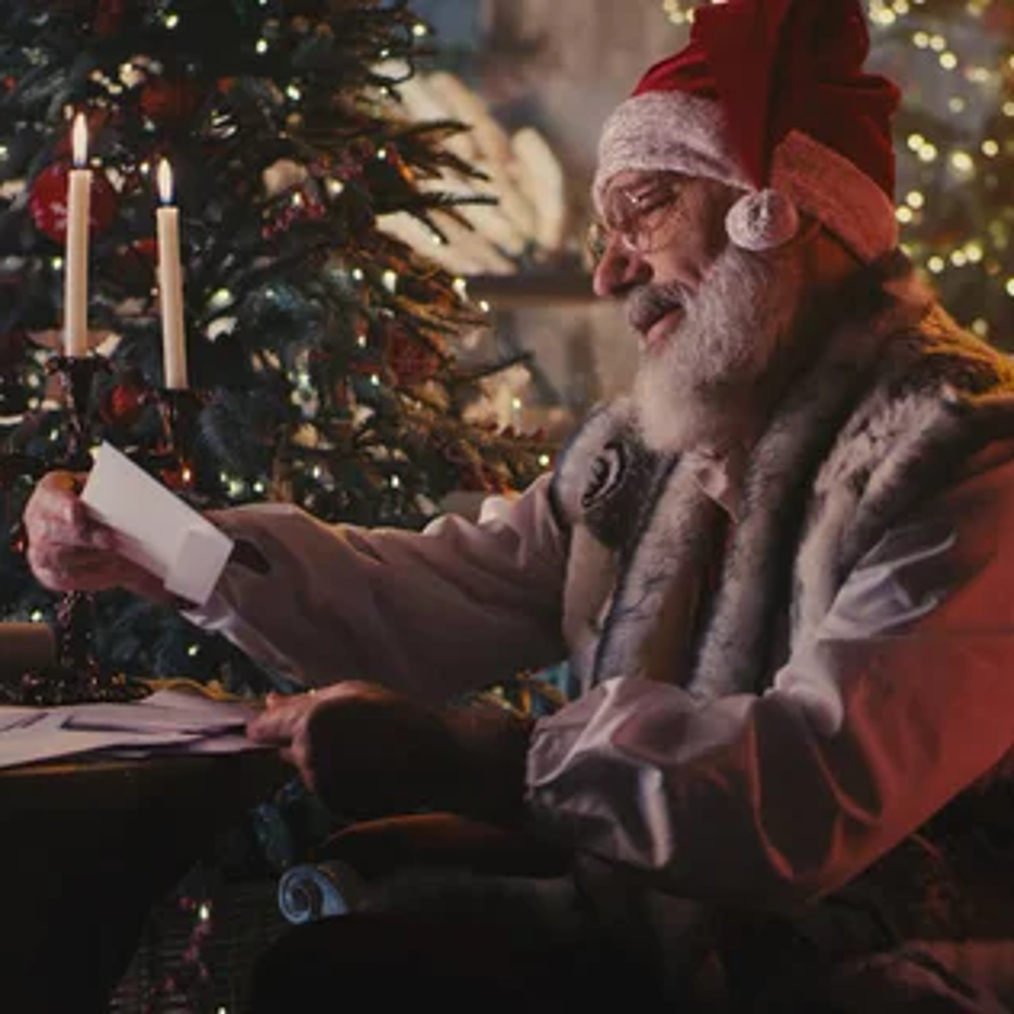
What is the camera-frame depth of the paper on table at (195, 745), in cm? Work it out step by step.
Edge pixels: (108, 757), (253, 742)
Real span parallel to the image plane ≈ 12.1 cm
Span in pixels = √((253 − 108)² + (757 − 742)²) = 146 px
Focal length ≈ 2220 px
Distance = focal length × real span / span in pixels = 2220 × 12.1 / 146 = 184.0 cm
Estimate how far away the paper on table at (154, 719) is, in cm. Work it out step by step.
Edge pixels: (68, 716), (245, 724)
Real span parallel to the image plane ≈ 15.7 cm
Span in pixels = √((245 − 68)² + (724 − 716)²) = 177 px
Distance = focal length × real span / span in pixels = 2220 × 15.7 / 177 = 196.9 cm
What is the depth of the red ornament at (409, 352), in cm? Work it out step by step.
Edge pixels: (403, 326), (403, 386)
Real span parallel to the image plane ≈ 9.8 cm
Span in pixels = 386 − 326 = 60 px
Distance = focal length × real span / span in pixels = 2220 × 9.8 / 60 = 362.6 cm
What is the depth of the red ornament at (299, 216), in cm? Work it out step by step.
Edge pixels: (265, 222), (327, 207)
Real span parallel to the image plane ≈ 10.1 cm
Span in pixels = √((327 − 265)² + (222 − 207)²) = 64 px
Distance = focal length × real span / span in pixels = 2220 × 10.1 / 64 = 350.3 cm
